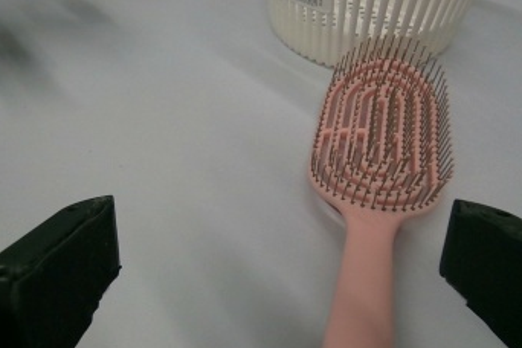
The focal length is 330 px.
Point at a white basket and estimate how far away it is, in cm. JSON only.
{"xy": [321, 25], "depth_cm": 22.1}
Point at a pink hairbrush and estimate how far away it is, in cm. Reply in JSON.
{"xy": [382, 157], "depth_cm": 17.8}
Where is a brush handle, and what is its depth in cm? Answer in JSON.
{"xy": [359, 335], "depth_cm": 12.4}
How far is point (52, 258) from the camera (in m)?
0.063
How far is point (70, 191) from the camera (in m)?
0.211
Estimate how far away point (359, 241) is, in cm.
14.9
